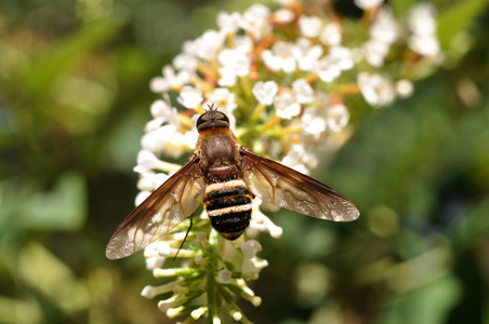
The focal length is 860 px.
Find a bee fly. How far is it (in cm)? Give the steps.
Location: (224, 190)
Edge pixels: (114, 233), (345, 197)
Size in the image = sqrt((345 - 114)**2 + (233 - 197)**2) = 234 px
Actual size ~ 2.6 cm
Depth = focal length * actual size / size in the image = 860 * 2.6 / 234 = 9.6 cm
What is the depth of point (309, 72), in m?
0.114
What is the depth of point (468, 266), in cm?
12.7
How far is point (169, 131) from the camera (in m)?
0.104
